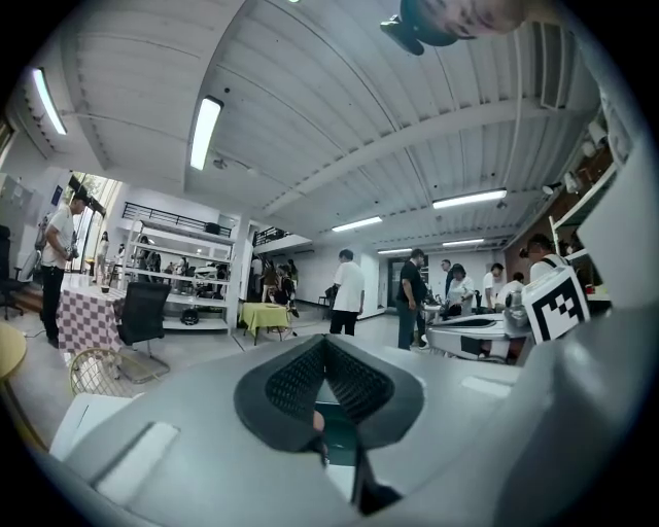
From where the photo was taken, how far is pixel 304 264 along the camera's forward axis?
6.406m

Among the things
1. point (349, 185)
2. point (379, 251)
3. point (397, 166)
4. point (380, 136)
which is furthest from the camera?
point (379, 251)

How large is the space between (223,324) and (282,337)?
1219 millimetres

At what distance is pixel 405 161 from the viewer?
188.2 centimetres

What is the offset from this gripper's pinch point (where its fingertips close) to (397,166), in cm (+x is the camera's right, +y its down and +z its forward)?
(104.0, -149.4, 189.0)

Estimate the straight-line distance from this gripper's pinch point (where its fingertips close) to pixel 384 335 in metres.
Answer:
4.034

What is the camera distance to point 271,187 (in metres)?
2.737

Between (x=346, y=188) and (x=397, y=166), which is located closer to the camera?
(x=397, y=166)

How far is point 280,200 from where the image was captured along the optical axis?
3072 millimetres

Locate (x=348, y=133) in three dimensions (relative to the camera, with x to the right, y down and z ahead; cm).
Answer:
(24.9, -156.5, 155.9)

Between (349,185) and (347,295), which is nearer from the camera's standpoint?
(347,295)

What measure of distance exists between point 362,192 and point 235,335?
12.196ft

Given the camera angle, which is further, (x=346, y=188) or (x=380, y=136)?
(x=346, y=188)

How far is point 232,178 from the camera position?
2383 mm

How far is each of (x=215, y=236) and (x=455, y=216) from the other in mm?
5369

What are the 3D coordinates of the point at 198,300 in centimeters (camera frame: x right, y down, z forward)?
(-251.1, 73.8, 245.2)

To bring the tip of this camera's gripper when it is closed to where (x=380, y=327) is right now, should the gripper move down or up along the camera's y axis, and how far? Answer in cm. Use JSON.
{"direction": "down", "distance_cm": 185.7}

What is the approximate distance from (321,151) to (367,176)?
85.0 centimetres

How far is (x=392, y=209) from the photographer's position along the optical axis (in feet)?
10.796

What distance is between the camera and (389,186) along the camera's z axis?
2.508 metres

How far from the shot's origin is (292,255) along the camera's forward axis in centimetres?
663.6

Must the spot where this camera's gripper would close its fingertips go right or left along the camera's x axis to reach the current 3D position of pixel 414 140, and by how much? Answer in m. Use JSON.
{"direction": "right", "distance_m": 0.972}

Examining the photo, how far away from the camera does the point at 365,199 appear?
300.2 cm

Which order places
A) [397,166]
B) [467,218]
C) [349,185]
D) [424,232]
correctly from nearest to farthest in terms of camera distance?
[397,166] < [349,185] < [467,218] < [424,232]

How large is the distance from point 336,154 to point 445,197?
2.300 meters

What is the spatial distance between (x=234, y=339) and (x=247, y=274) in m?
3.222

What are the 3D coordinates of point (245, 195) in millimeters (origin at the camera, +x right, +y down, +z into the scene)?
(-1767, -1441, 2959)
